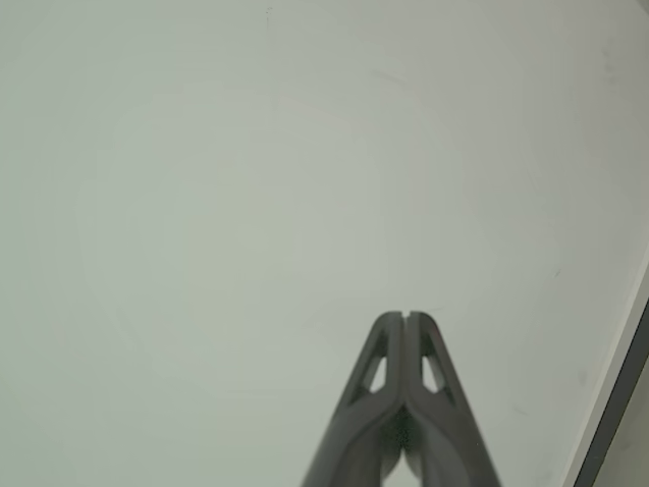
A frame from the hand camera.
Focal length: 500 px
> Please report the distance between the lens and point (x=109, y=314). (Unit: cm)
roughly 78.8 cm
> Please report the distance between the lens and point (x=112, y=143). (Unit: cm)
roughly 67.9 cm
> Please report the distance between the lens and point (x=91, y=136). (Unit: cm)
roughly 67.7 cm
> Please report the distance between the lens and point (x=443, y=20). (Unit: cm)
roughly 58.2 cm
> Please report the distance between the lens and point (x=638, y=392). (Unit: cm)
roughly 76.7 cm
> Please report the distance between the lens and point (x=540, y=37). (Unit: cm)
roughly 57.8 cm
